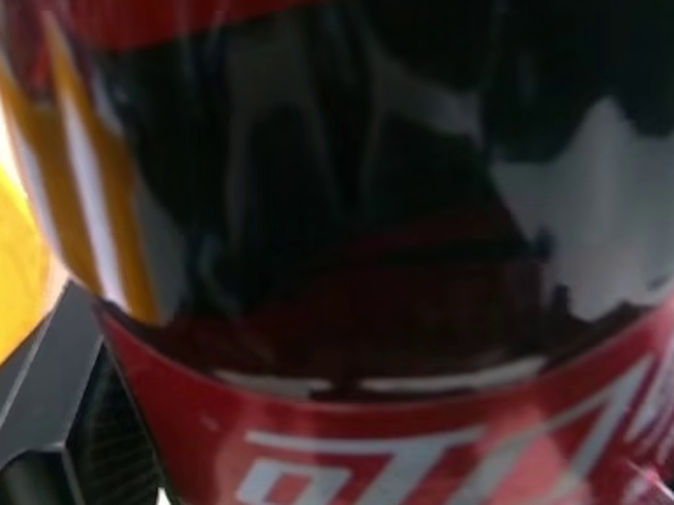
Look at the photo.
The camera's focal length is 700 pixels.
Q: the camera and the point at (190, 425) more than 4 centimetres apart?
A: Yes
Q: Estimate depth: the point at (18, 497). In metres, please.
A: Approx. 0.057 metres
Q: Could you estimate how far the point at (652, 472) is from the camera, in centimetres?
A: Approx. 6.5 centimetres
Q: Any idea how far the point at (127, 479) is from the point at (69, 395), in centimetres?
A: Approx. 1.2 centimetres
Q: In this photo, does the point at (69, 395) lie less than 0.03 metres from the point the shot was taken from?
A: No
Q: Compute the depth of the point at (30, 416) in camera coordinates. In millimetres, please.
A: Approx. 59 millimetres
